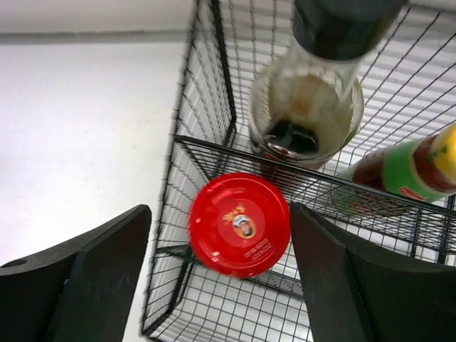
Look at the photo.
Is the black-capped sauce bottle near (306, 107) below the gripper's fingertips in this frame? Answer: no
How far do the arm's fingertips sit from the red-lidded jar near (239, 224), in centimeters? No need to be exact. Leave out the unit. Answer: 3
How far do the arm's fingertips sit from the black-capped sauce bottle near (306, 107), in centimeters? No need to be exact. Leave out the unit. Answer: 7
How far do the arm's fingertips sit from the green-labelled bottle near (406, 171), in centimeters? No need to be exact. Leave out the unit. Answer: 11
